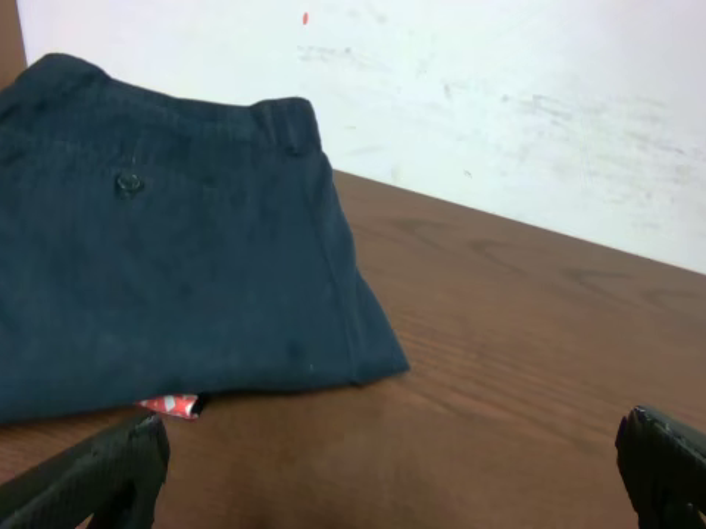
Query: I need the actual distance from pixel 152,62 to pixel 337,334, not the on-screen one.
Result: 19.6 inches
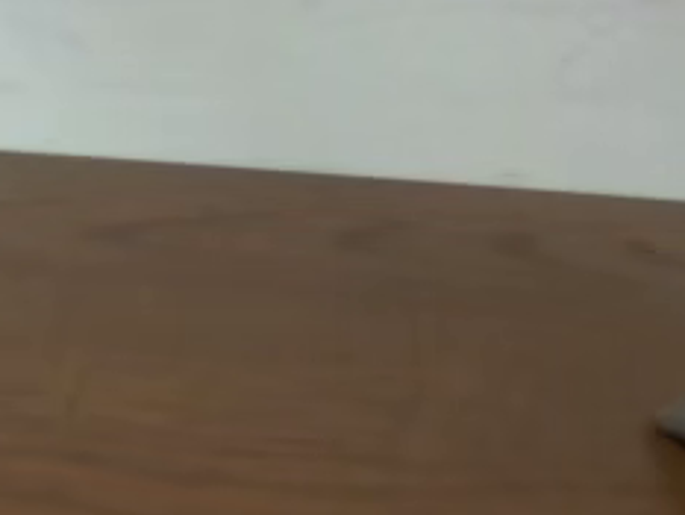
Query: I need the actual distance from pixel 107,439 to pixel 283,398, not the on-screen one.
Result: 3.0 inches
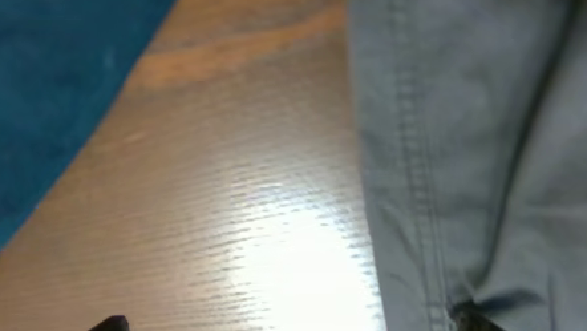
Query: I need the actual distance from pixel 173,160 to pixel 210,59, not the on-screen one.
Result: 2.2 inches
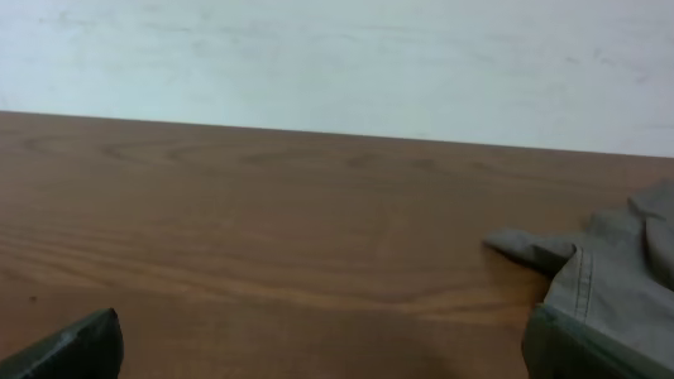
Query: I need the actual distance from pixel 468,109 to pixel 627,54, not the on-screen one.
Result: 7.9 inches
